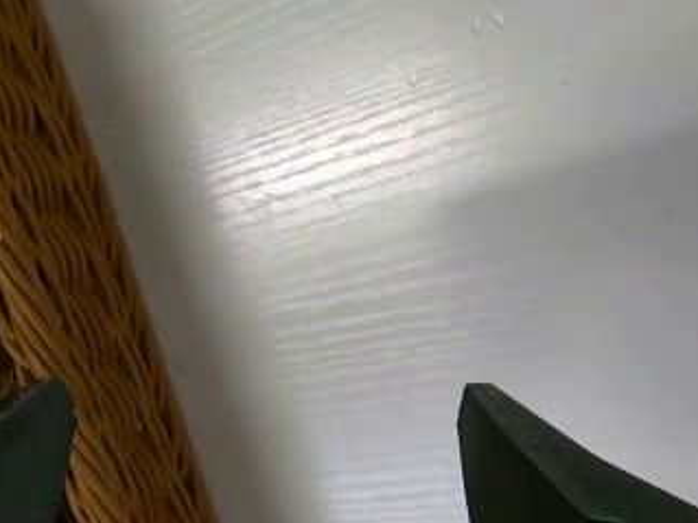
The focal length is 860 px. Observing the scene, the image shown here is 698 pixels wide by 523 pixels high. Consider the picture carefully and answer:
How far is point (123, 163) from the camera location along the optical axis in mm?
286

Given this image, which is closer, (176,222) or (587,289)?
(587,289)

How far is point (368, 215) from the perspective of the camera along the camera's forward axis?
263mm

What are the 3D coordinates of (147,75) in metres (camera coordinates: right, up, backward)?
(-0.065, 0.060, -0.276)

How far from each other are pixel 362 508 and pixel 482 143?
12.7cm

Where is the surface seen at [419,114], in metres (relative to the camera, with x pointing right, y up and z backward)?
(0.020, 0.042, -0.252)

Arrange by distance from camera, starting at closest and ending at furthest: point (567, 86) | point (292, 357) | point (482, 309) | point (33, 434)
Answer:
point (33, 434)
point (567, 86)
point (482, 309)
point (292, 357)

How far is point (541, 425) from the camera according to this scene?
0.393 feet

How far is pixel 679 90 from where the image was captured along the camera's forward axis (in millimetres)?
229

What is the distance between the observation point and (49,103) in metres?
0.274

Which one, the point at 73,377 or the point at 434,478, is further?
the point at 434,478

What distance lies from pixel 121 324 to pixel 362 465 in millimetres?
92

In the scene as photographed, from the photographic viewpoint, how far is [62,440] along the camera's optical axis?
0.141 meters

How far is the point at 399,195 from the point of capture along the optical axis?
0.850 ft

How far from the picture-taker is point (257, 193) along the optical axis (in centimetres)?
27.4

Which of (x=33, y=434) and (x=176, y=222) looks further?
(x=176, y=222)

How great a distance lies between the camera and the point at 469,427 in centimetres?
14.2

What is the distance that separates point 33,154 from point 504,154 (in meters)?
0.143

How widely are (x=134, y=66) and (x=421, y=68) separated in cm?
9.5

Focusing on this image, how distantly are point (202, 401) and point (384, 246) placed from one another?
0.088m

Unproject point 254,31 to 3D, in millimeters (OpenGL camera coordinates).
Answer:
(-29, 70, -262)

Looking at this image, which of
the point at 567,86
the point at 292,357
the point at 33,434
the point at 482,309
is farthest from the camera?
the point at 292,357

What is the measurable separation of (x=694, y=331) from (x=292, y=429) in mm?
129
